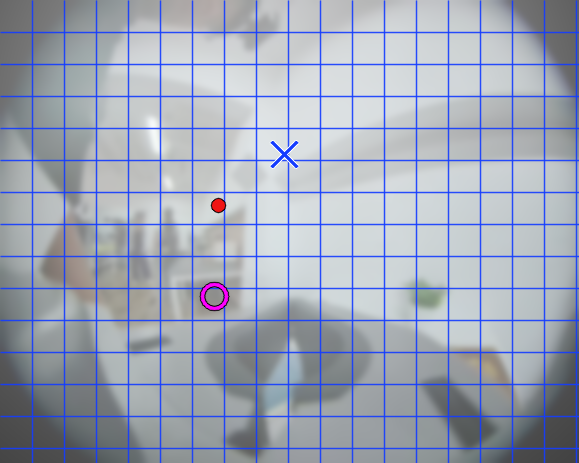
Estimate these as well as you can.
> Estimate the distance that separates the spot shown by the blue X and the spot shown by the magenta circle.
About 2.47 m.
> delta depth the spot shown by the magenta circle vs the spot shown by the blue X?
The spot shown by the magenta circle sits 1.33 m further back.
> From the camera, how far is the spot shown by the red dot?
I'd say 2.39 m.
